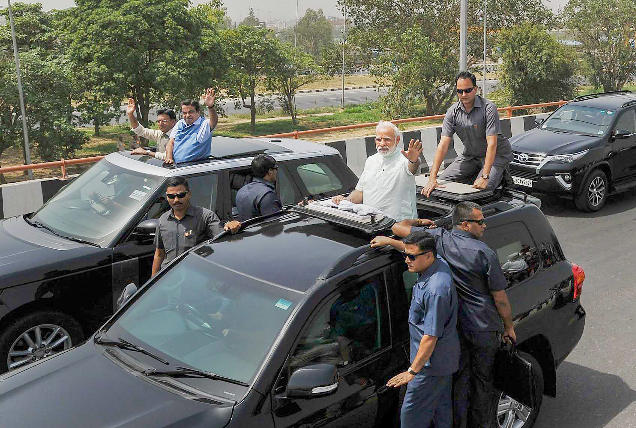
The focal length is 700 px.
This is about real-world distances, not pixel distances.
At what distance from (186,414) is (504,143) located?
457cm

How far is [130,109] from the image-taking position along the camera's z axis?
7871mm

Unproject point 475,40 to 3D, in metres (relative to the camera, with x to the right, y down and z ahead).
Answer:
(8.86, -9.76, 39.12)

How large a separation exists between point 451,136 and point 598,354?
8.24 ft

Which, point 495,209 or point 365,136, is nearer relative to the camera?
point 495,209

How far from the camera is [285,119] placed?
32.3 metres

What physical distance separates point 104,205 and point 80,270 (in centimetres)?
86

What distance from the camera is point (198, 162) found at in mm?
6625

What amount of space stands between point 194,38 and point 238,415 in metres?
20.7

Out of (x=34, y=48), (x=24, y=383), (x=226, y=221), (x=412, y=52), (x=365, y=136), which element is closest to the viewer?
(x=24, y=383)

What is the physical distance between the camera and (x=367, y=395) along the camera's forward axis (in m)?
3.90

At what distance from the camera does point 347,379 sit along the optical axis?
12.6ft

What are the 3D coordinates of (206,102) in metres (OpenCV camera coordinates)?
(-1.14, -1.14, 7.15)

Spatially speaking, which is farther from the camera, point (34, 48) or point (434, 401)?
point (34, 48)

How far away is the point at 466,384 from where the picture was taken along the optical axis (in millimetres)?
4367

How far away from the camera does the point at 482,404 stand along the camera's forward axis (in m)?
4.40

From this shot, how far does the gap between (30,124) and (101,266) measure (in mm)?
13728

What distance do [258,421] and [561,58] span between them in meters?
26.3

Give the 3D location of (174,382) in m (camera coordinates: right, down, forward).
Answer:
(-0.76, 0.89, 3.66)

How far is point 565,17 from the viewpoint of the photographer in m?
33.3

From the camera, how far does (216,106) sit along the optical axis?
2491 centimetres

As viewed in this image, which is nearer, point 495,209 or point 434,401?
point 434,401

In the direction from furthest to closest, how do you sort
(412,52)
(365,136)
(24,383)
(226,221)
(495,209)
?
(412,52) → (365,136) → (226,221) → (495,209) → (24,383)
